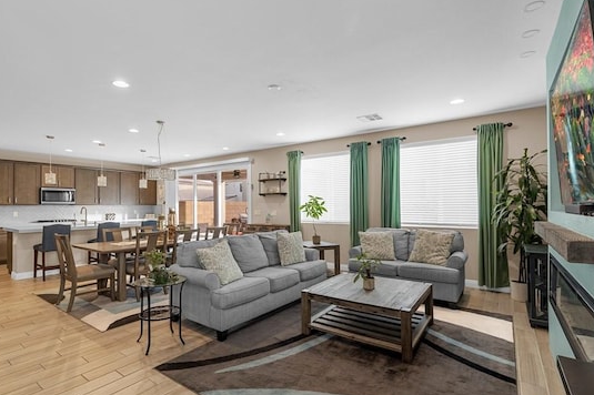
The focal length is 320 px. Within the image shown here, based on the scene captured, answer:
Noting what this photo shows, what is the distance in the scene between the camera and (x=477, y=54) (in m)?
3.04

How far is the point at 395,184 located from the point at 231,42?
3879 mm

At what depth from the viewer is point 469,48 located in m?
2.91

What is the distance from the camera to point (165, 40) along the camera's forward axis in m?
2.62

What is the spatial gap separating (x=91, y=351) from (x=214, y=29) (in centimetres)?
300

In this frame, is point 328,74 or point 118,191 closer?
point 328,74

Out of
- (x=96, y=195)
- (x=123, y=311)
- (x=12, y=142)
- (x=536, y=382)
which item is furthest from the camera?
(x=96, y=195)

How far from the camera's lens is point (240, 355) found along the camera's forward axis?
2760mm

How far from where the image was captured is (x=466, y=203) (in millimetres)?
5238

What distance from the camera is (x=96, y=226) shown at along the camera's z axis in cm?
620

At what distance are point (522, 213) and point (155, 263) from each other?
14.3 feet

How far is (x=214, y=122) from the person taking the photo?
5123 mm

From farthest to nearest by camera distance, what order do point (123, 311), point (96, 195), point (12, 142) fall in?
point (96, 195)
point (12, 142)
point (123, 311)

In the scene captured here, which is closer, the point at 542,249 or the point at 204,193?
the point at 542,249

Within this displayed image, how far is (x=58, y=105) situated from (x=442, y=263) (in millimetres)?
5573

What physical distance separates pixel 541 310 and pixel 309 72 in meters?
3.41

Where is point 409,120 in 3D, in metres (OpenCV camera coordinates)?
(1.79, -1.23, 5.24)

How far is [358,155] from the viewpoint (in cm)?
607

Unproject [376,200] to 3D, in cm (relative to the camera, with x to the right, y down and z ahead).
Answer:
(146, 5, 596)

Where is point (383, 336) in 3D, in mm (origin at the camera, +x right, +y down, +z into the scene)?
(778, 1263, 2922)

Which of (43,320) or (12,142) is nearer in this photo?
(43,320)

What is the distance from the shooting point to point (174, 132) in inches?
227

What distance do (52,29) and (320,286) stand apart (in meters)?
3.22
